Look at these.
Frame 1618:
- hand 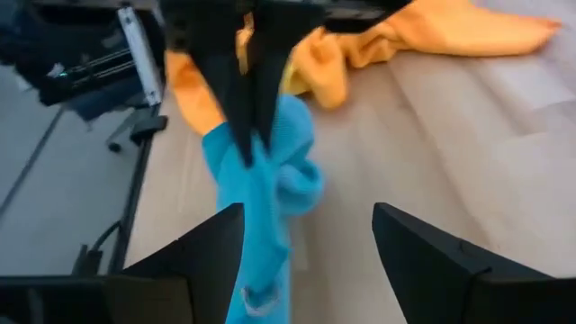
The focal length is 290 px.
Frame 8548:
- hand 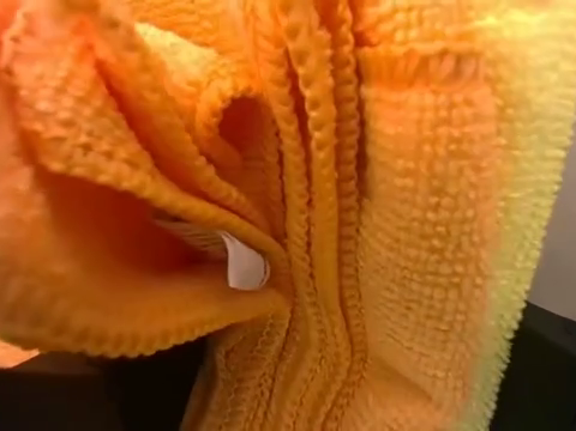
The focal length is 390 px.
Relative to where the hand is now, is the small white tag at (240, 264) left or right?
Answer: Confirmed: left.
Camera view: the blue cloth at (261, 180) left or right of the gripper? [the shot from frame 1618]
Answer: From what I can see, left.
